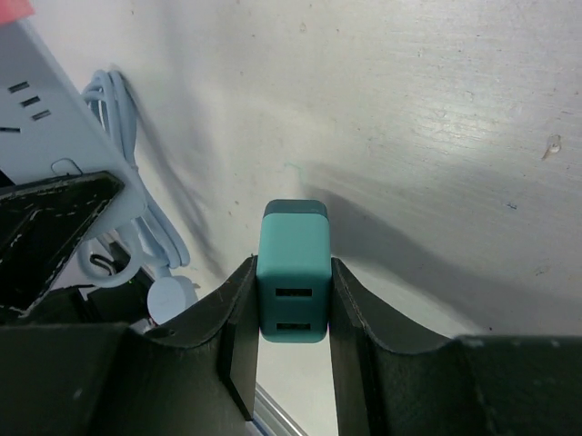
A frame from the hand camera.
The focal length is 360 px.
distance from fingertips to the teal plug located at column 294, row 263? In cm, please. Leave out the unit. 2.7
